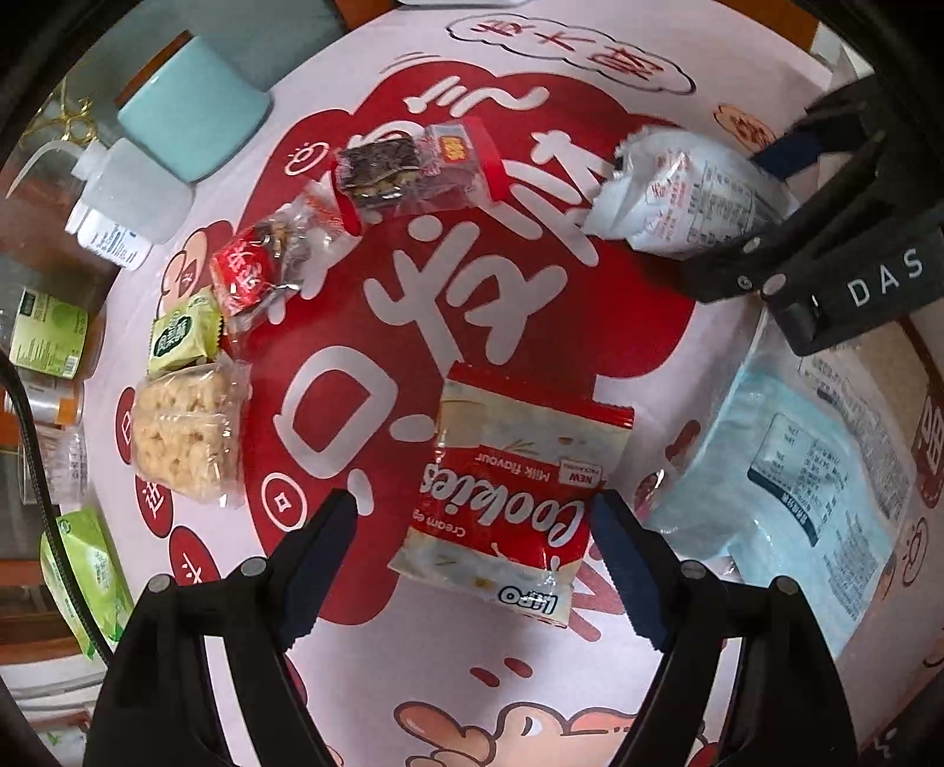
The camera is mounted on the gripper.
In reality, the red-and-white pack at column 500, row 528 is 5.6 centimeters wide.
The red-and-white pack at column 500, row 528 has a depth from the camera of 11.3 centimeters.
